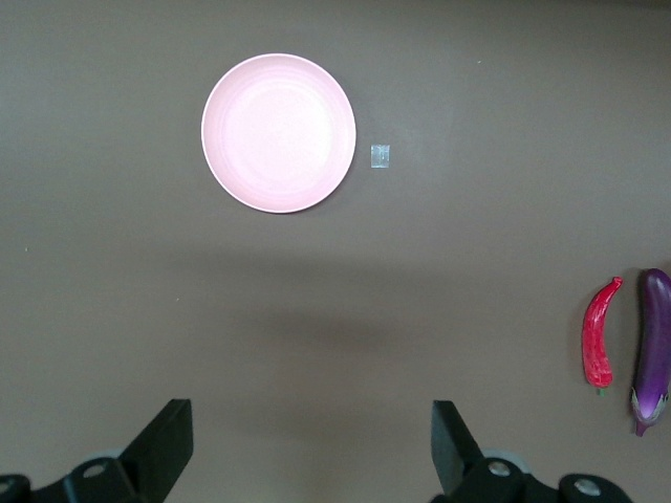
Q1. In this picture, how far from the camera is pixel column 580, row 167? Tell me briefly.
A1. Pixel column 580, row 167 is at a depth of 54.4cm.

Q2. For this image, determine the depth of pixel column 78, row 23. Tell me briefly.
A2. Pixel column 78, row 23 sits 52.6cm from the camera.

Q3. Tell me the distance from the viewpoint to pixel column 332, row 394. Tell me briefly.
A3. The distance between the lens and pixel column 332, row 394 is 59.9cm.

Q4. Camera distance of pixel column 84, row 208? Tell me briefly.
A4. Pixel column 84, row 208 is at a depth of 56.4cm.

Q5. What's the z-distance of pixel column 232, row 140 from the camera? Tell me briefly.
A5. Along the camera's viewing axis, pixel column 232, row 140 is 53.9cm out.

